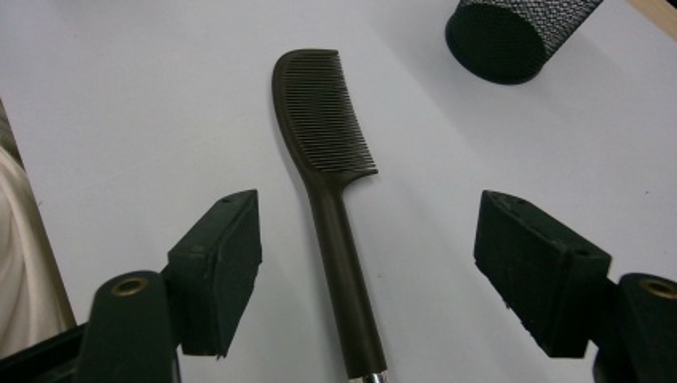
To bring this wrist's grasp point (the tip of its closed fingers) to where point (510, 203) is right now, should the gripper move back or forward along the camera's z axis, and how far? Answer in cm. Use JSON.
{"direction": "back", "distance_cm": 2.2}

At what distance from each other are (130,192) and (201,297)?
6.08 inches

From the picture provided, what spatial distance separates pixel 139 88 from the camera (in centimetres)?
21.8

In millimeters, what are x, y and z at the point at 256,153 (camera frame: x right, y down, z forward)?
(-50, -23, 211)

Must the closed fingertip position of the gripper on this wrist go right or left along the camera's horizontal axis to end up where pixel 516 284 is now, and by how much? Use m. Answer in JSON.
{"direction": "right", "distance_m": 0.034}

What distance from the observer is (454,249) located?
0.20 metres

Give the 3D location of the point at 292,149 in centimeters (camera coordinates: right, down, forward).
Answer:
(-2.7, -2.5, 20.8)

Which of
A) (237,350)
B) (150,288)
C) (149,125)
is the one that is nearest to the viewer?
(150,288)

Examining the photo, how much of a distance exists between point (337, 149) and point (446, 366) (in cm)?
13.3

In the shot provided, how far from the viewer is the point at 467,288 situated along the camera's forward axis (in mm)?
195

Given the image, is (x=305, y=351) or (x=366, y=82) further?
(x=366, y=82)

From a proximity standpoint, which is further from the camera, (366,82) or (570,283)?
(366,82)

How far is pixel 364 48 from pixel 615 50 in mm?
225

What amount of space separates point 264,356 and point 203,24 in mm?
223

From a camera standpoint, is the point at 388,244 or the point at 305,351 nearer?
the point at 305,351

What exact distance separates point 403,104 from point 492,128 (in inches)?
2.59

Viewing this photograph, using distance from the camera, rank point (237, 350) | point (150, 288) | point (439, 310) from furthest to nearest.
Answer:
point (439, 310) → point (237, 350) → point (150, 288)

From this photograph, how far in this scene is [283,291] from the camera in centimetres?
18.2

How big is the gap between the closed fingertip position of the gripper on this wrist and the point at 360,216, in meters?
0.09

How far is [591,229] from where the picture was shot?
222 millimetres

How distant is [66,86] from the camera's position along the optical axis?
0.696 ft

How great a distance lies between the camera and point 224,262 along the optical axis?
0.07 meters

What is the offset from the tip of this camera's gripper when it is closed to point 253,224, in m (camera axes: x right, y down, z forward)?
(-0.031, 0.002, -0.021)

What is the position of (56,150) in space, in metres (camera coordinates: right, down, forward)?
(-0.159, -0.023, 0.195)

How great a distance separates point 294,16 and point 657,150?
0.953 ft

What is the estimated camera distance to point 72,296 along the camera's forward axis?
0.17 metres

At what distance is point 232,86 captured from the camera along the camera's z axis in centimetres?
22.9
